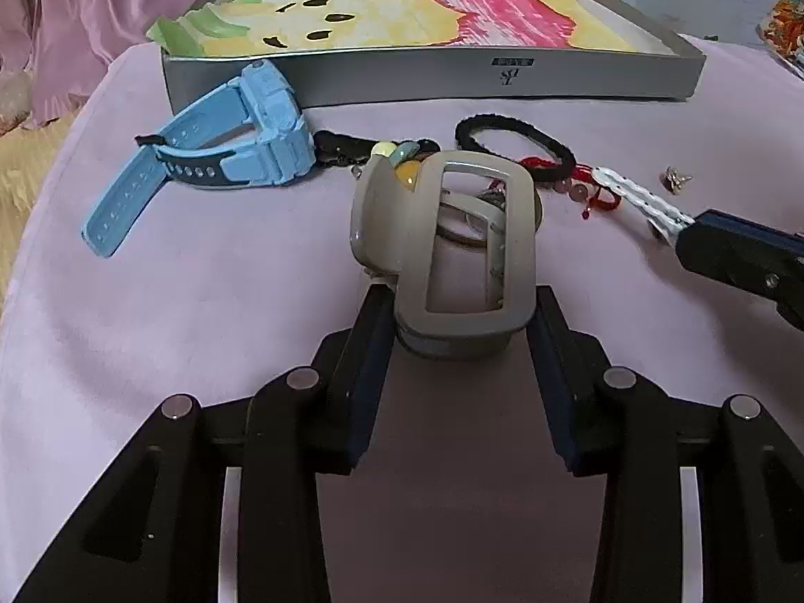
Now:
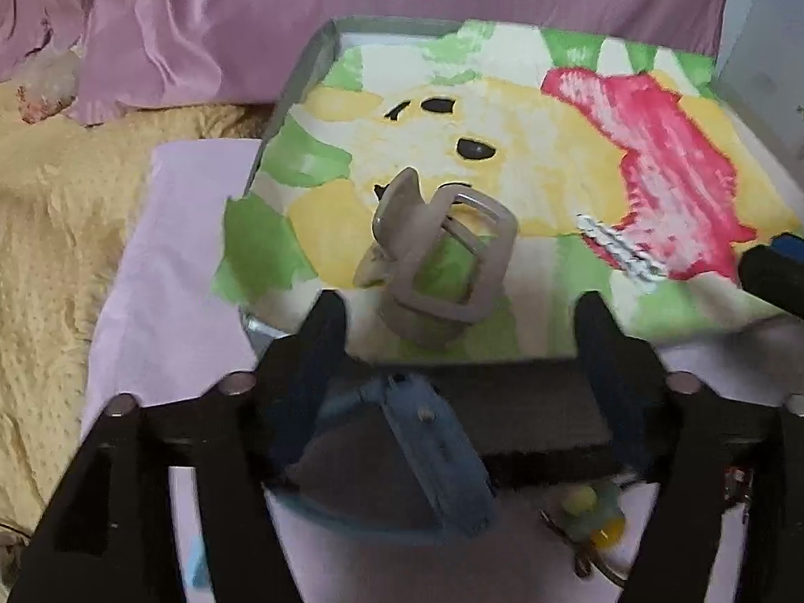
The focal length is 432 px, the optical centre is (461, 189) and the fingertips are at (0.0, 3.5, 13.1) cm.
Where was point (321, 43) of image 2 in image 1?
out of view
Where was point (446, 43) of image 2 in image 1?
out of view
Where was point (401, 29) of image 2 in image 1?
out of view
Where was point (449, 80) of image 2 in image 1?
out of view
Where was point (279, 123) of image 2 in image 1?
[199, 7]
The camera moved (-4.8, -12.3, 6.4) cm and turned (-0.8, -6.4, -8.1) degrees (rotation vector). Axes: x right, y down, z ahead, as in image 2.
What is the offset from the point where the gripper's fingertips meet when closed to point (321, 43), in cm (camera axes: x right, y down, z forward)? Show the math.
In image 1: out of view, so can't triangulate
Estimated depth ~ 26.8 cm
Right of the camera ~ -9.4 cm
Down from the camera ~ -9.9 cm
From the fingertips = (right, down, depth) - fingertips = (-9.4, -9.9, 26.8) - (0.0, 3.5, 13.1) = (-9.4, -13.4, 13.7) cm
Would the fingertips close on that exact spot? no
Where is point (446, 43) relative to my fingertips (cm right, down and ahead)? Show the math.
In image 1: out of view, so can't triangulate
Estimated depth ~ 30.6 cm
Right of the camera ~ -1.1 cm
Down from the camera ~ -10.8 cm
From the fingertips = (right, down, depth) - fingertips = (-1.1, -10.8, 30.6) - (0.0, 3.5, 13.1) = (-1.1, -14.3, 17.5) cm
Would the fingertips close on that exact spot? no
